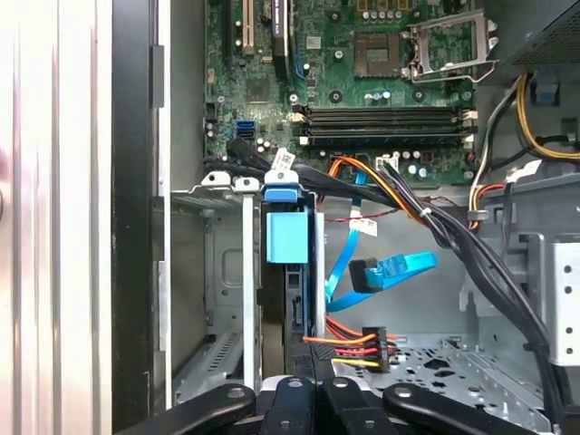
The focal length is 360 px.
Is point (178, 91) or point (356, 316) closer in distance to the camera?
point (178, 91)

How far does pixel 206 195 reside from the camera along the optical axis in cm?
19.9

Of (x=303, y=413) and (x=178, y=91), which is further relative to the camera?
(x=178, y=91)

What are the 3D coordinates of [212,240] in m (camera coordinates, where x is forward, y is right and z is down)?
(0.342, -0.071, 0.018)

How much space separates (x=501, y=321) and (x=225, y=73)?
319 millimetres

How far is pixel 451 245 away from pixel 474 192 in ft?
0.256

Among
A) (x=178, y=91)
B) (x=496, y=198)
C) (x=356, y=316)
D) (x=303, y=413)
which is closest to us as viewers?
(x=303, y=413)

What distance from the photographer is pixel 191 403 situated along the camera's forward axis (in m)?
0.104

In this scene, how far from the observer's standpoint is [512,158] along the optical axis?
0.326m

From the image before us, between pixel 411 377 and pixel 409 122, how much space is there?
0.210 metres

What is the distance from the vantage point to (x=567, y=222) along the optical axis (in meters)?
0.211

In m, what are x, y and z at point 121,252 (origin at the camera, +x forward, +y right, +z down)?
(0.171, -0.079, 0.015)

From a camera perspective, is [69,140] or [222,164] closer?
[222,164]

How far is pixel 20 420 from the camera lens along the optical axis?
1.143 feet

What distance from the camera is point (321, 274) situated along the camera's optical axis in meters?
0.195

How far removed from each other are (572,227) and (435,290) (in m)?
0.147

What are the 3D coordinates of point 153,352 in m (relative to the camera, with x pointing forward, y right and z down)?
(0.174, -0.065, 0.064)

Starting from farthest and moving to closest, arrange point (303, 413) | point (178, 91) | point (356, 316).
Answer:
point (356, 316), point (178, 91), point (303, 413)

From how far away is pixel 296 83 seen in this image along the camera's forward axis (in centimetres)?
32.9

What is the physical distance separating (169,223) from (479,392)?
0.223 meters

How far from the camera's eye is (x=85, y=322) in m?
0.350

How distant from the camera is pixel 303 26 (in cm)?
33.1

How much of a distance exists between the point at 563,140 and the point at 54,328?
20.29 inches
